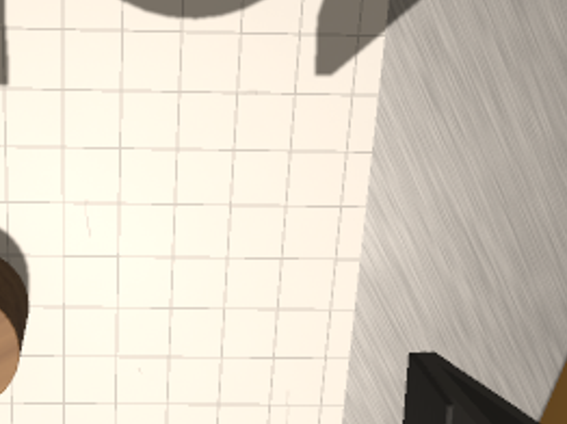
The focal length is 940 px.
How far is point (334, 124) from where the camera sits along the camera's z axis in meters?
0.293

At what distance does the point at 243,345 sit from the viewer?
308 mm

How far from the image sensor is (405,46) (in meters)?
0.292

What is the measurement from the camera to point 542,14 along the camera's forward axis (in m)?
0.297

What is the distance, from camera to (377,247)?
308 millimetres

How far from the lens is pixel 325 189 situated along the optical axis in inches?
11.75

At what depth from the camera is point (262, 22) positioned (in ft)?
0.922

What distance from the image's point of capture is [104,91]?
10.93 inches
